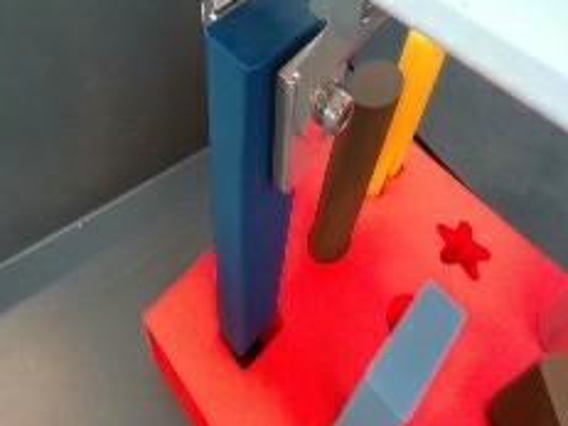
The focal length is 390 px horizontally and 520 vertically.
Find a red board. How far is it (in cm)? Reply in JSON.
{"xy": [264, 422], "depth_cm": 20.7}
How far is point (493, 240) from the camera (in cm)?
27.3
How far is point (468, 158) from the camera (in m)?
0.35
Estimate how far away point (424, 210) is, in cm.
28.2
